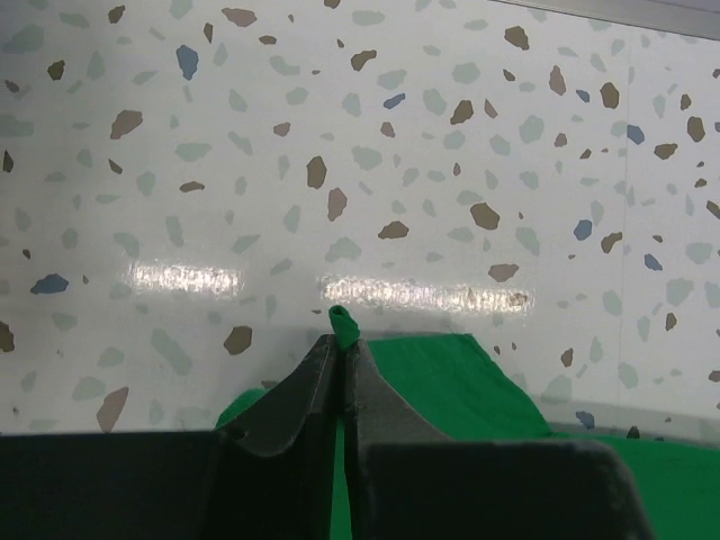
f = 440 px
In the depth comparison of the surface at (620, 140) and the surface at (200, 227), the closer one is the surface at (200, 227).
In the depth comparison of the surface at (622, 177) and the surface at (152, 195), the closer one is the surface at (152, 195).
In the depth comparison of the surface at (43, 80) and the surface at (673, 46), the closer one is the surface at (43, 80).
